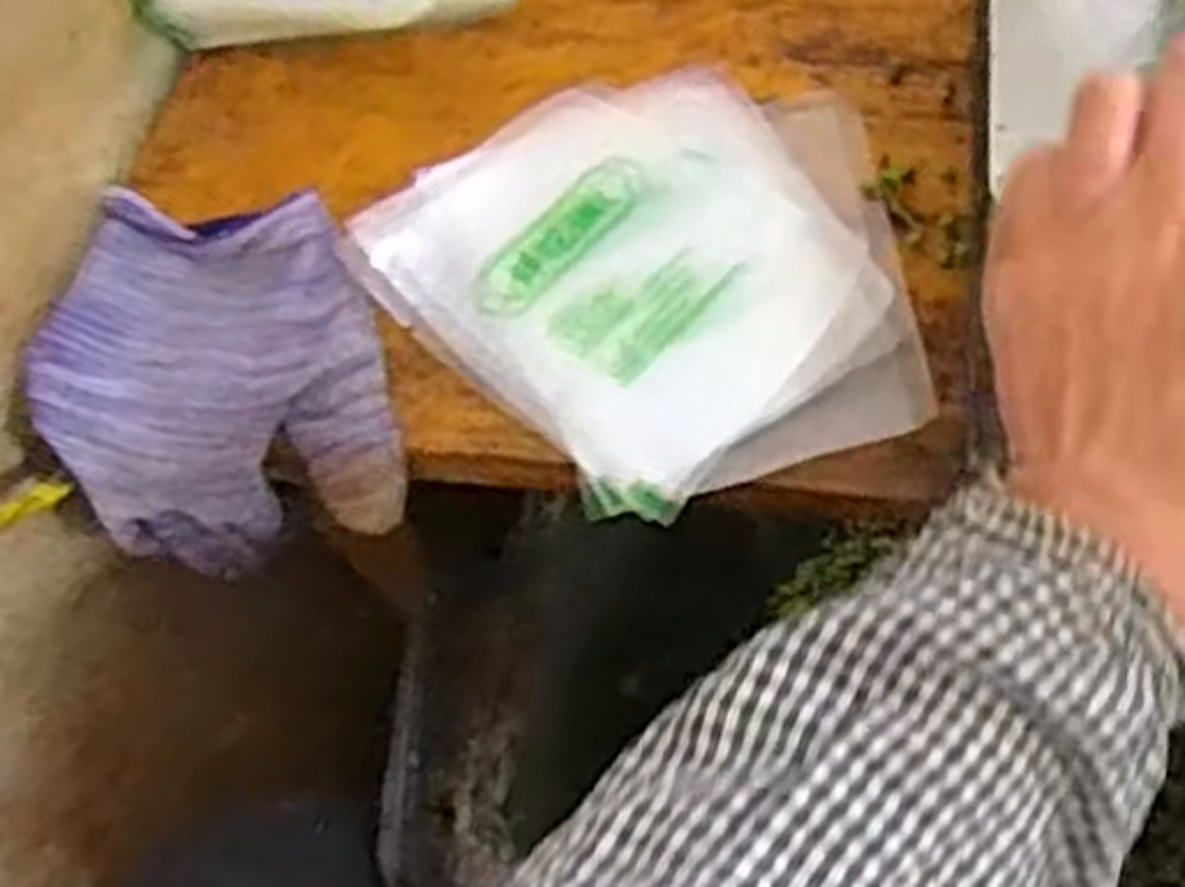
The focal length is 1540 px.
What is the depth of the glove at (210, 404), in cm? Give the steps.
Endpoints: (218, 218), (218, 575)
Actual span ≈ 11.4 cm
Apparent span = 575 - 218 = 357 px
Depth = focal length × actual span / apparent span = 1540 × 11.4 / 357 = 49.2 cm
